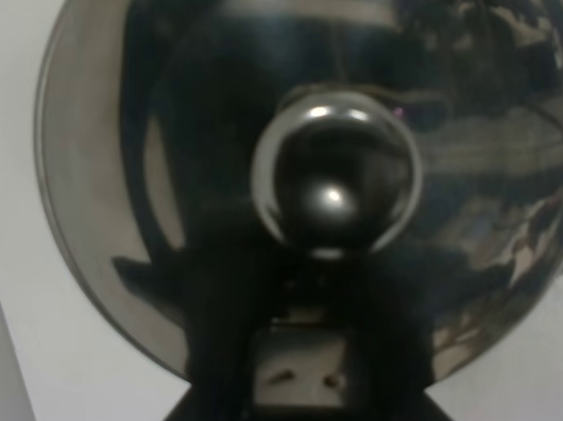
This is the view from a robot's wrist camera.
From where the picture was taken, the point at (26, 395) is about 39.1 cm away.
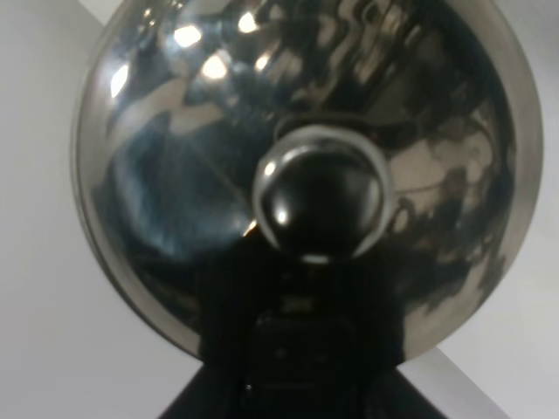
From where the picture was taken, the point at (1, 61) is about 34.6 cm away.
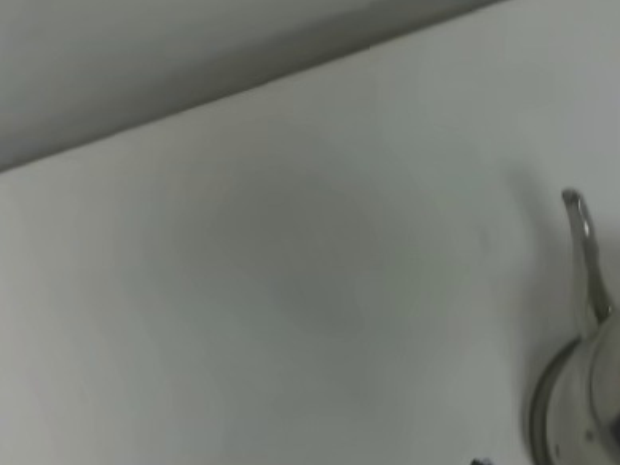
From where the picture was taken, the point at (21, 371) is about 45.7 cm away.
